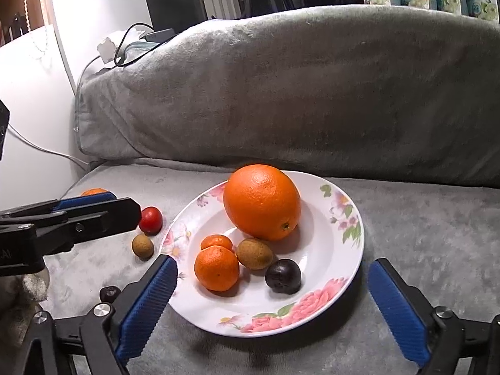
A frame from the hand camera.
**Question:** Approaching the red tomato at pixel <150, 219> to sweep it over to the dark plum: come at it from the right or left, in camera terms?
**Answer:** left

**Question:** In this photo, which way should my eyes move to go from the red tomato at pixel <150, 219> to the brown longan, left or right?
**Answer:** right

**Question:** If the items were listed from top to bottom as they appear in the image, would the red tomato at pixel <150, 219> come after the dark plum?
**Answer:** no

